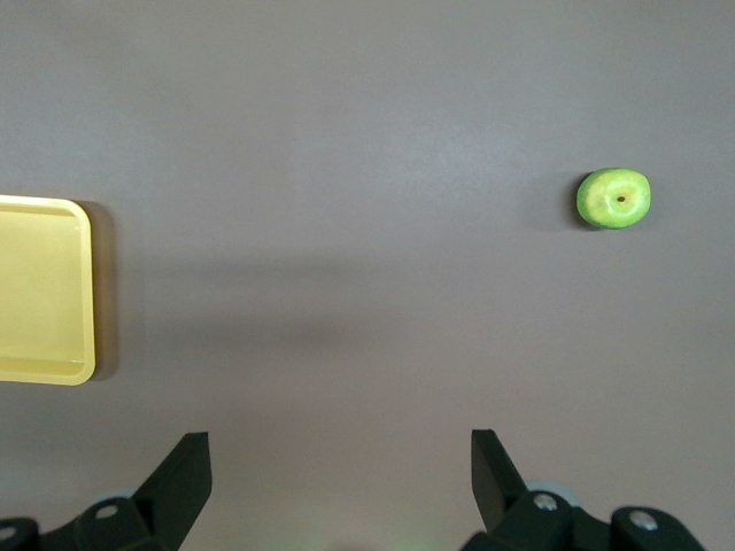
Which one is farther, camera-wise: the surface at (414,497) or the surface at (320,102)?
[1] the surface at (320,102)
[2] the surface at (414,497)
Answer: 2
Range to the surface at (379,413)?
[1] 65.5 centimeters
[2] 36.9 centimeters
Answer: 1
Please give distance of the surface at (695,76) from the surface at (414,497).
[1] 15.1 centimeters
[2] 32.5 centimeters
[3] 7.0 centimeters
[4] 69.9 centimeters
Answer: 4
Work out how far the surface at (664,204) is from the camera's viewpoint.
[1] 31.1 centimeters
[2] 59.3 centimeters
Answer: 2
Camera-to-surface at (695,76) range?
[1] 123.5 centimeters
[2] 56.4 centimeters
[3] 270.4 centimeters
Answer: 2
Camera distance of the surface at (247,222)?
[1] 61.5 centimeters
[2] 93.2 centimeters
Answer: 1
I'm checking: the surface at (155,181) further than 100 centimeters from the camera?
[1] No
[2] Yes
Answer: 1
